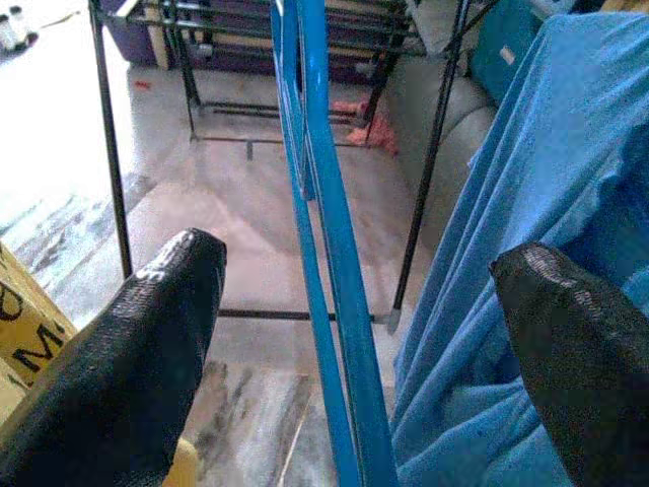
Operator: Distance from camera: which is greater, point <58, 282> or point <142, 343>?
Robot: point <58, 282>
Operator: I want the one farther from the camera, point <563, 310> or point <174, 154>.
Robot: point <174, 154>
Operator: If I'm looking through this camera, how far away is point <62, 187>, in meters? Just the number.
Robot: 1.059
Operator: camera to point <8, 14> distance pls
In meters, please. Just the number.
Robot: 1.383
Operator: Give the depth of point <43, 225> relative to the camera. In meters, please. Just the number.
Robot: 0.975
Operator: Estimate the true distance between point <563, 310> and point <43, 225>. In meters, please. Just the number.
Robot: 1.154
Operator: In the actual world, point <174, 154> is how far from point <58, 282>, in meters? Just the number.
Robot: 0.480
